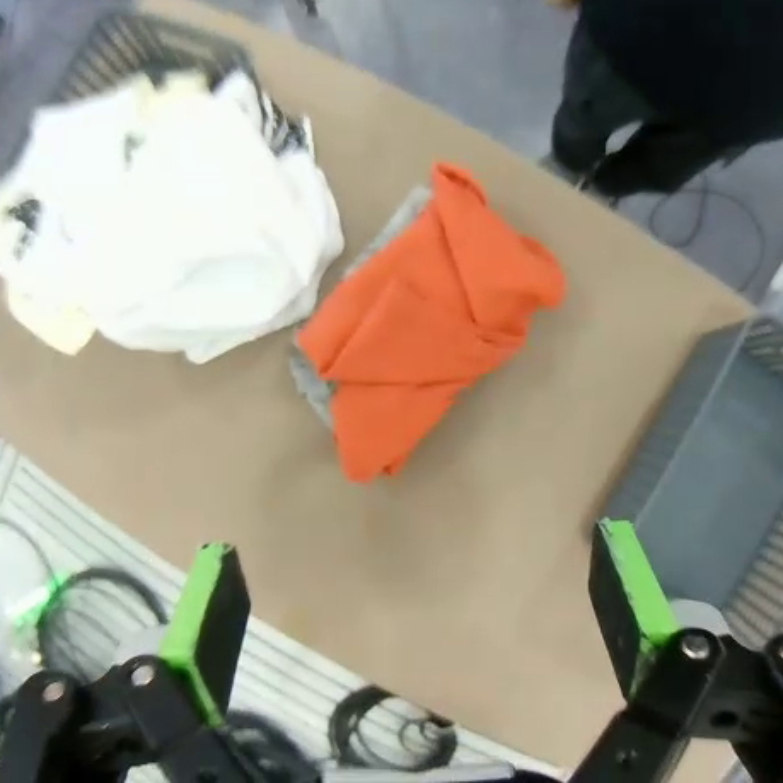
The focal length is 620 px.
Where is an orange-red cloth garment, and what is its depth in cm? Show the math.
Position in the image: (435, 309)
Endpoints: (334, 426), (506, 223)
Size in pixels = sqrt((506 - 334)**2 + (426 - 223)**2) = 266 px
True size ~ 25.5 cm
Distance = focal length * true size / size in pixels = 620 * 25.5 / 266 = 59.4 cm
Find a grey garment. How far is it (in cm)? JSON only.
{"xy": [318, 391], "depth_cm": 62.7}
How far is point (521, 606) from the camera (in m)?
0.662
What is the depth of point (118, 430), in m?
0.645
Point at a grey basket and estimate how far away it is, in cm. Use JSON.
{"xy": [739, 488], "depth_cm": 66.4}
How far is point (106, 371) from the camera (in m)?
0.643
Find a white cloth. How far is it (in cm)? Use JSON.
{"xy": [185, 237], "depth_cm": 49.3}
